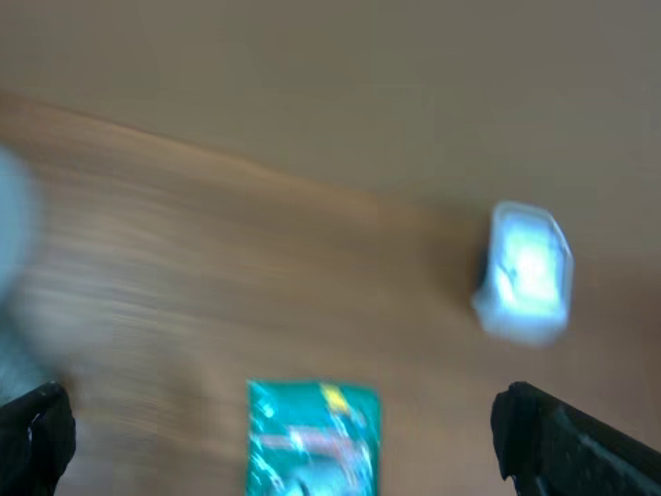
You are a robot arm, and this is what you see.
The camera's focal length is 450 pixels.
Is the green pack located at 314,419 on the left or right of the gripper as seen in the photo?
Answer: right
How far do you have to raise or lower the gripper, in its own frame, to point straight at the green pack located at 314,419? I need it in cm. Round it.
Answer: down: 29
